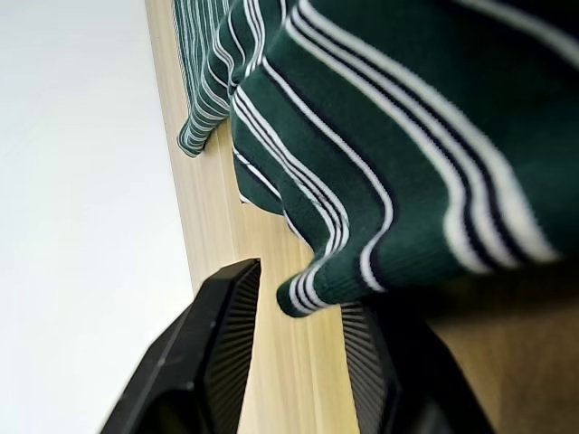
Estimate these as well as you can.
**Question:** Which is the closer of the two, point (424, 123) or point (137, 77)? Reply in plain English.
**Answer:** It looks like point (424, 123) is nearer.

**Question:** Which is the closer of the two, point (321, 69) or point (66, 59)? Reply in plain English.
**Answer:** It looks like point (321, 69) is nearer.

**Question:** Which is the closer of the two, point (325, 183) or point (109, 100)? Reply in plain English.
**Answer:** It looks like point (325, 183) is nearer.

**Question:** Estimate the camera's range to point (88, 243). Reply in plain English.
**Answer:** The camera is 54.4 cm from point (88, 243).

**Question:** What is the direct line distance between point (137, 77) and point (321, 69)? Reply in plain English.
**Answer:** Somewhere around 65.1 cm.

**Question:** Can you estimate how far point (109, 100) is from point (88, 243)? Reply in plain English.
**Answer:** They're about 28.8 cm apart.

